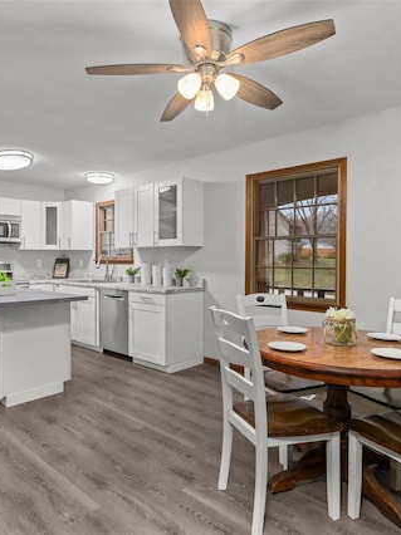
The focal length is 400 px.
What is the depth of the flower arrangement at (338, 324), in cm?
213.5
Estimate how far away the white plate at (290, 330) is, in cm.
254.1
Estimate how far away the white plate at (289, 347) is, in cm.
203.7
